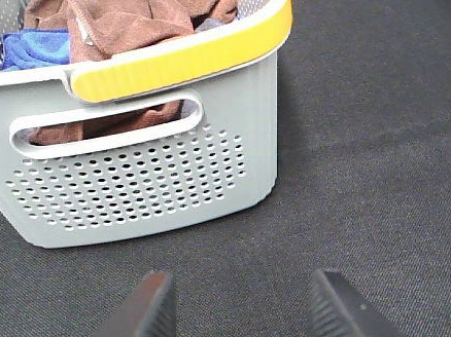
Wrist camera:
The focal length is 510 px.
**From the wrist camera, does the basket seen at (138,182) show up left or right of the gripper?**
Left!

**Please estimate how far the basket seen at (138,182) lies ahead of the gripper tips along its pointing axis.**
Approximately 24.5 centimetres.

